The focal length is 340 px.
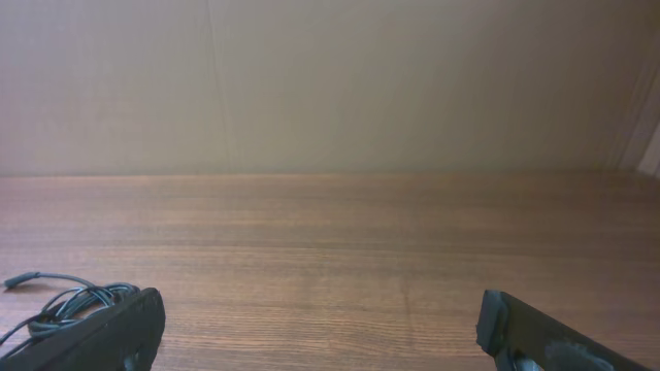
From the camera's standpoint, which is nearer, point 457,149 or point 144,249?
point 144,249

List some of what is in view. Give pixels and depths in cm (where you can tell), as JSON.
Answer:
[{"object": "cables", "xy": [62, 302]}, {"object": "plain beige wall", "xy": [330, 83], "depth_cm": 57.4}]

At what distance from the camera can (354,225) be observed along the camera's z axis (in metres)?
0.468

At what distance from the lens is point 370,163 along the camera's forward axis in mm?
634

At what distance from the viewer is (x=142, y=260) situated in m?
0.411

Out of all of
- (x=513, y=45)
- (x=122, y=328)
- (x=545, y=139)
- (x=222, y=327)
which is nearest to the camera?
(x=122, y=328)

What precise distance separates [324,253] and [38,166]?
0.642 meters

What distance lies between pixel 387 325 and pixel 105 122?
0.616m

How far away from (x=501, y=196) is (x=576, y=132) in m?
0.208

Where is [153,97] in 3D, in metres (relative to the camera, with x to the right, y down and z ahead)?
(-0.312, -0.158, 0.598)

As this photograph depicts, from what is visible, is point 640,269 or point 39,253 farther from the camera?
point 39,253

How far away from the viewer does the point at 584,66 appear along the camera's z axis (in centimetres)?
54.2

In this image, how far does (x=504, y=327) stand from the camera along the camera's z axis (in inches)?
3.34

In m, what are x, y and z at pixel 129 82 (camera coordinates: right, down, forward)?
(-0.350, -0.181, 0.588)

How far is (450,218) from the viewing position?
473 millimetres

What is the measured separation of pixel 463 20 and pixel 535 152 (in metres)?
0.273

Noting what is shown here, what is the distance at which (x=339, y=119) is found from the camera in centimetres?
60.1

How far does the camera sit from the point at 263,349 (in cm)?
29.3
